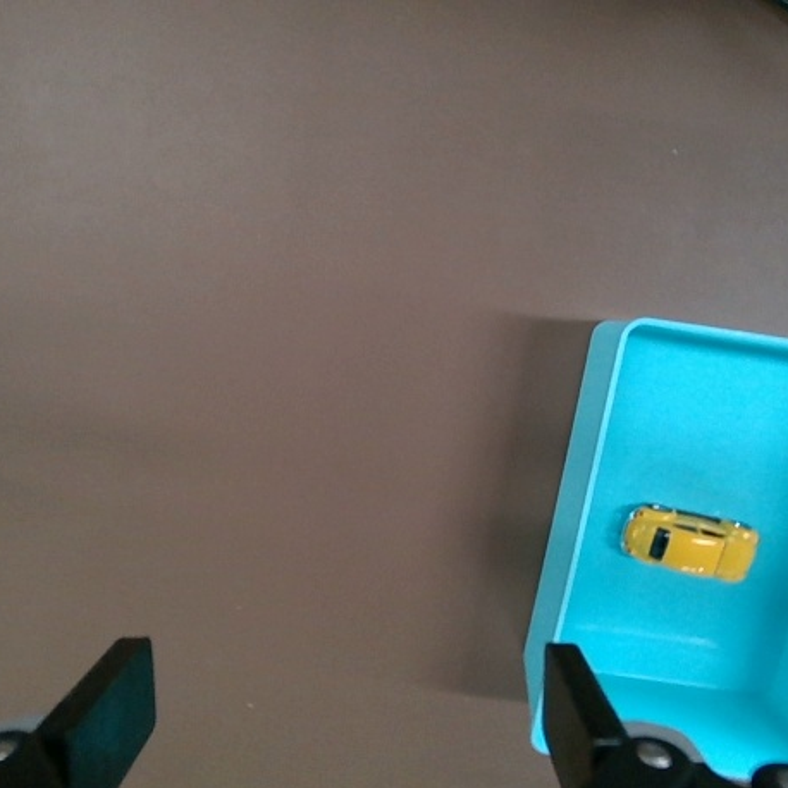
- Sideways, where's the bin at [584, 501] compared to the fingertips? (in centimeters)
- Around 13.6 centimetres to the right.
- how far ahead along the gripper direction is the car at [689, 542]
(in centimeters)
- Estimated 34.0 centimetres.
- In this wrist-cam shot, is the car at [689, 542] on the left or the right side of the fingers?
- The answer is right.
- Find the distance between the bin at [584, 501] and the camera. (in centimeters)
- Roughly 44.1 centimetres from the viewpoint.
